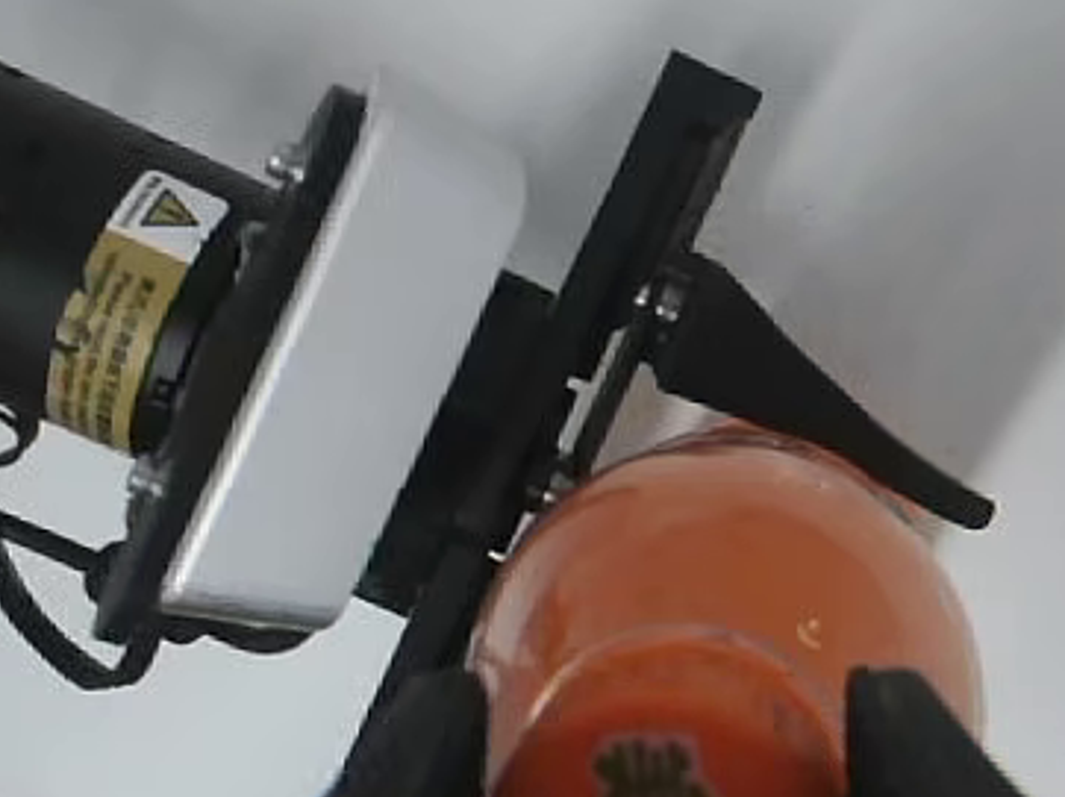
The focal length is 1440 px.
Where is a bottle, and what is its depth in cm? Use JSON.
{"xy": [675, 624], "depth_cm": 13.0}
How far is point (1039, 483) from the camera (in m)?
0.341
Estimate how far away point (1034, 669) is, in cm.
34.5
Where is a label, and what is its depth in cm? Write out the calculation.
Pixel: (154, 239)
Edge pixels: (74, 432), (179, 179)
Size in pixels = √((179 - 74)² + (432 - 179)²) = 274 px
Actual size ≈ 4.9 cm
Distance = focal length × actual size / size in pixels = 1440 × 4.9 / 274 = 25.8 cm
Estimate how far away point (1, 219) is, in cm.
24.3
